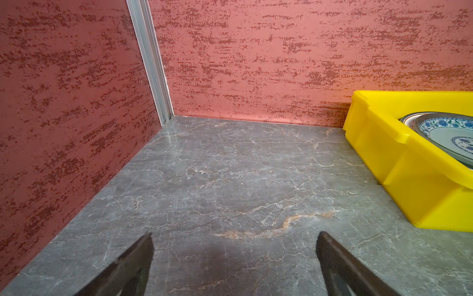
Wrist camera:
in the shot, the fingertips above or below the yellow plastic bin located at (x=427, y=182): below
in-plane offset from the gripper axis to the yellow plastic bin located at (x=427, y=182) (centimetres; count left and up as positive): [-23.3, -3.8]
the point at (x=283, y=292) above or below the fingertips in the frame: below
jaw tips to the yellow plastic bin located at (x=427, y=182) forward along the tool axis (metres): 0.098
